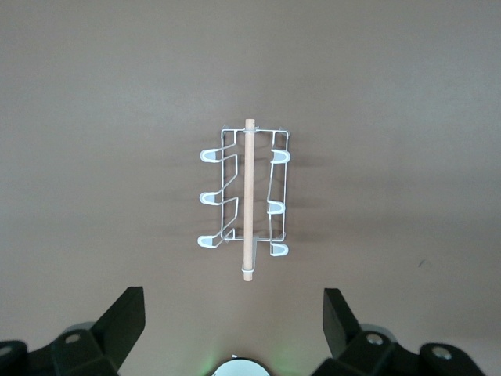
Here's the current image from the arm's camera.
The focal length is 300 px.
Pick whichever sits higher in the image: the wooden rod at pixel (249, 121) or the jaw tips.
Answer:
the wooden rod at pixel (249, 121)
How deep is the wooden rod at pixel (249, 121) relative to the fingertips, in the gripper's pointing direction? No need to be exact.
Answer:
~11 inches
